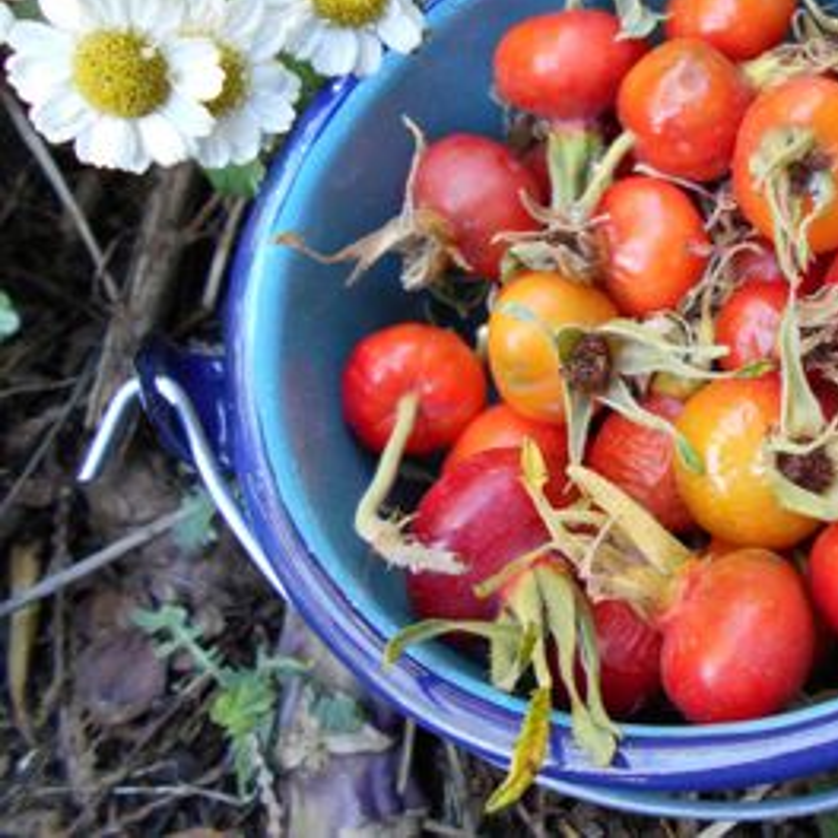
The camera depth at the blue enamel bowl is 41.9 cm.
The z-distance from the camera to the pile of rose hips is 38.5 cm.
Relative to the camera, the bowl handle @ [182, 430] sits at a depth of 39.9 cm.
The distance of the bowl handle @ [182, 430] from the pile of rose hips @ [731, 353] is about 8.3 cm.
Measured point to point, the surface at [341, 325] and the blue enamel bowl @ [449, 93] are 4.1 cm apart.
The surface at [779, 528] lies at roughly 37.6 cm from the camera.
From the viewpoint of this photo, the surface at [341, 325] is 40.8 cm away.
